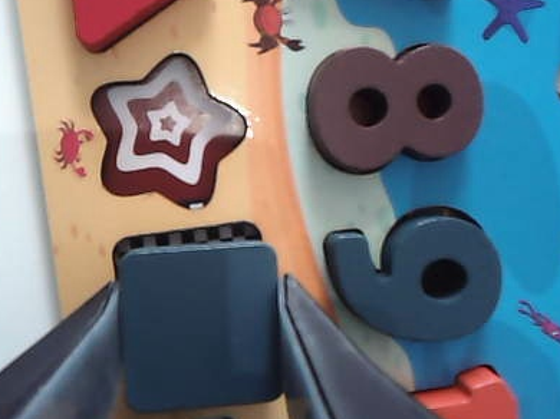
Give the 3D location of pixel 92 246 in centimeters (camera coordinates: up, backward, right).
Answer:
(-0.9, -15.0, -4.4)

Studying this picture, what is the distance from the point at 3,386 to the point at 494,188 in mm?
121

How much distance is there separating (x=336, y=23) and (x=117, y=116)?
0.184 feet

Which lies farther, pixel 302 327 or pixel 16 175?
pixel 16 175

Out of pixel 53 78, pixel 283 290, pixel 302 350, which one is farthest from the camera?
pixel 53 78

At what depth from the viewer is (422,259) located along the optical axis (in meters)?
0.154

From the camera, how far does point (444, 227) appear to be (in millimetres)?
154

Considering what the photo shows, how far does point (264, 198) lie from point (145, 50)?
0.044m

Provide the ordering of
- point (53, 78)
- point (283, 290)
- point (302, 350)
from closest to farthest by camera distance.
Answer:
1. point (302, 350)
2. point (283, 290)
3. point (53, 78)

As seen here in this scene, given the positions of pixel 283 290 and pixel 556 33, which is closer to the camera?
pixel 283 290

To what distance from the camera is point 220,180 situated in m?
0.154

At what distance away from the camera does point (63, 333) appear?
98 millimetres

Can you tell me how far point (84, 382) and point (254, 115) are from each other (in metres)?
0.079

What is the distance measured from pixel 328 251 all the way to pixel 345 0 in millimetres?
60

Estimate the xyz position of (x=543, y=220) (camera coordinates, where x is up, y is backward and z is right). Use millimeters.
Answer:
(-2, -163, 63)

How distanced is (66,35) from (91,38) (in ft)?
0.033

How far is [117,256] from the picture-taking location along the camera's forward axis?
0.150 meters

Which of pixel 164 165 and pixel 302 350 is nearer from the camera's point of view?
pixel 302 350

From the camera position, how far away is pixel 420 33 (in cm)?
15.6

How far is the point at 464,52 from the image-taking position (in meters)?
0.157

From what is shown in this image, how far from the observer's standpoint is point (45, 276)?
0.152 metres

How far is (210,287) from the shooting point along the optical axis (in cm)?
11.7

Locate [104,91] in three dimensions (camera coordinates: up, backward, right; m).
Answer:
(0.027, -0.147, -0.040)
